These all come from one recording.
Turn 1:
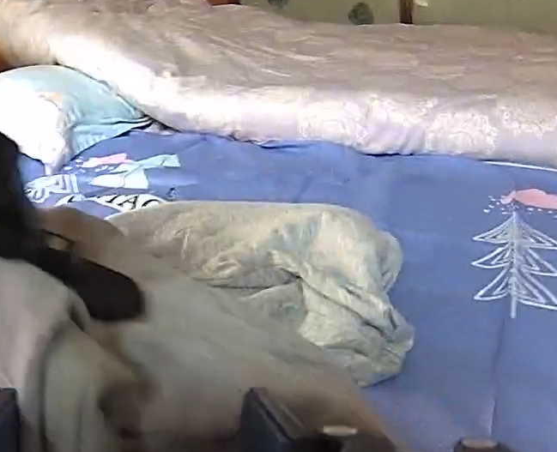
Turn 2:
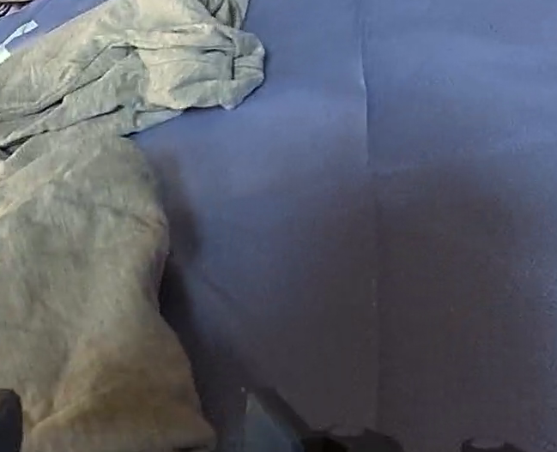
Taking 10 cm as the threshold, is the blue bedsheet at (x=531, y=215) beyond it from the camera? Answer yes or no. Yes
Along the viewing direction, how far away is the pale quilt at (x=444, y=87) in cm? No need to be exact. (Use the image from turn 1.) 99
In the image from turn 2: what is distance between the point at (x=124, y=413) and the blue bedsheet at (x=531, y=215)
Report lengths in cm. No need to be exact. 17
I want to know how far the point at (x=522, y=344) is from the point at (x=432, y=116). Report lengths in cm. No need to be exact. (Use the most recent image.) 15
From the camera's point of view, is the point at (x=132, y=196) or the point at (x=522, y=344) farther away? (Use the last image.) point at (x=132, y=196)
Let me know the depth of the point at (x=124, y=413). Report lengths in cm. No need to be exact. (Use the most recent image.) 20
